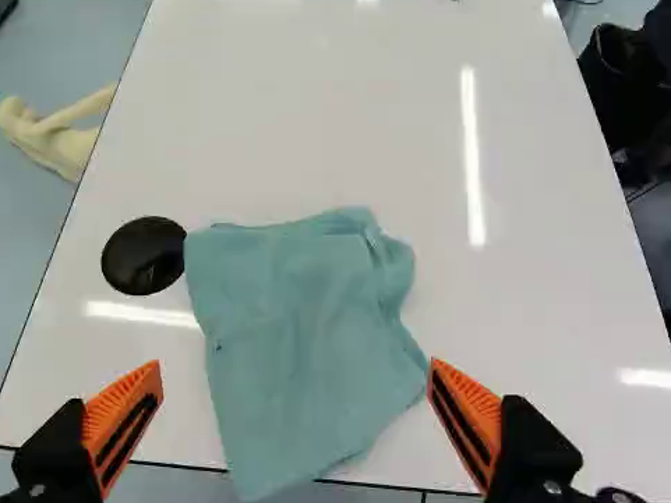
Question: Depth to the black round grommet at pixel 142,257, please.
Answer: It's about 0.33 m away.

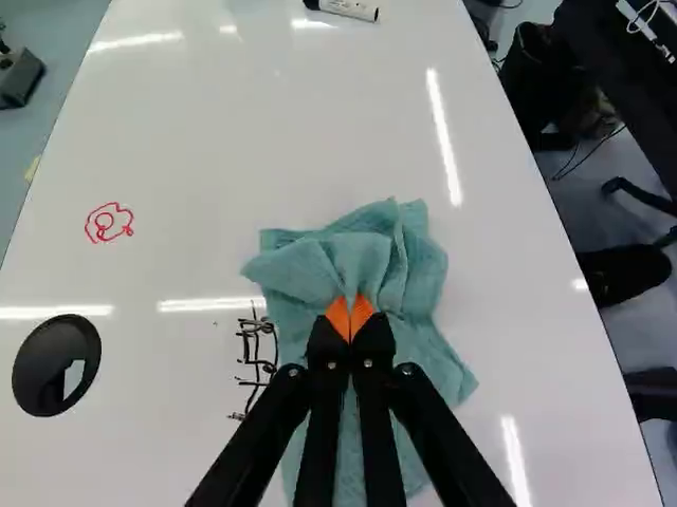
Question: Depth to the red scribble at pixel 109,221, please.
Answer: It's about 0.27 m away.

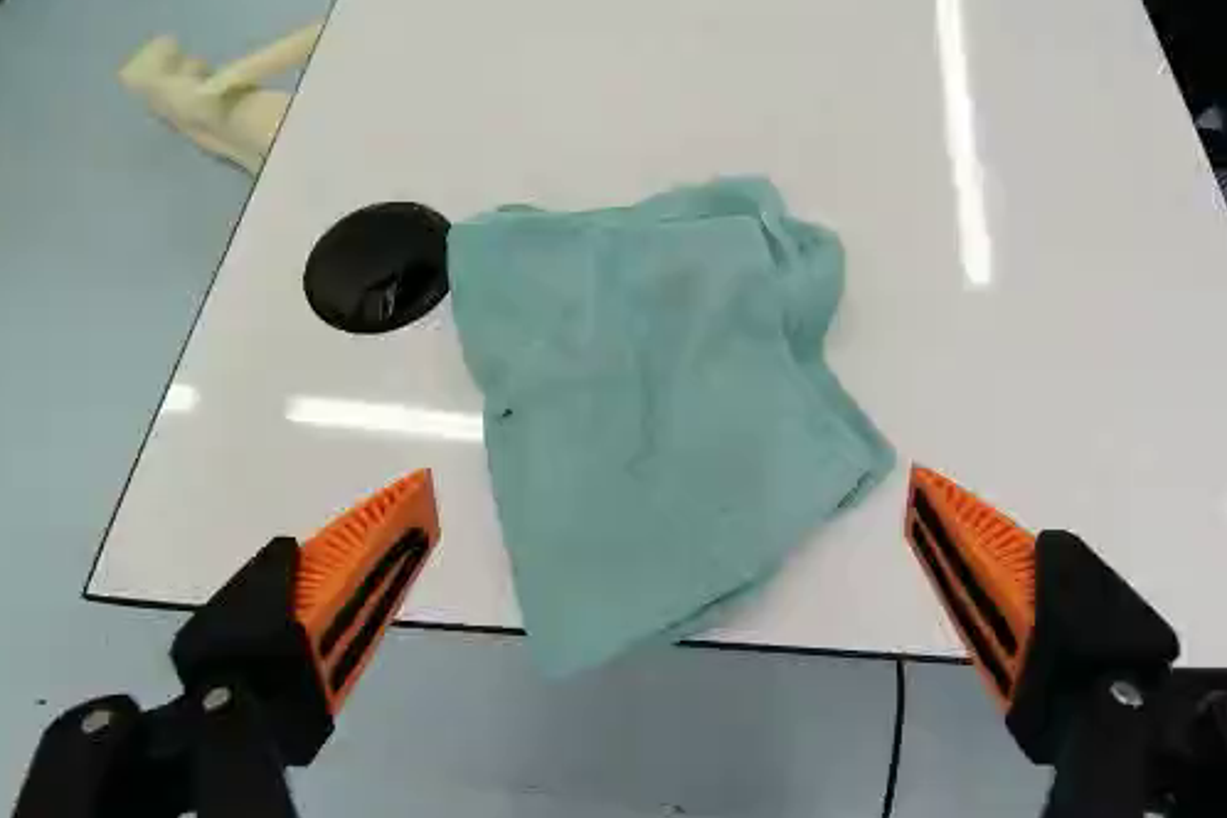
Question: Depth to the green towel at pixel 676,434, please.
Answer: It's about 0.26 m away.

